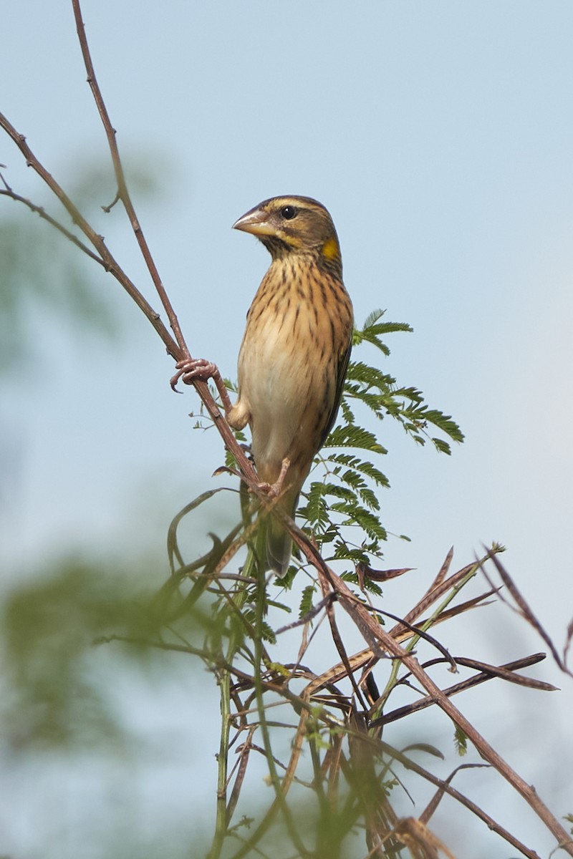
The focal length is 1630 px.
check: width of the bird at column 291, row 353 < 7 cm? Yes
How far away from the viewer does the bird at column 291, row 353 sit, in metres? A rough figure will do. 0.58 m
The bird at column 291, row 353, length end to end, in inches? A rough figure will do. 5 in
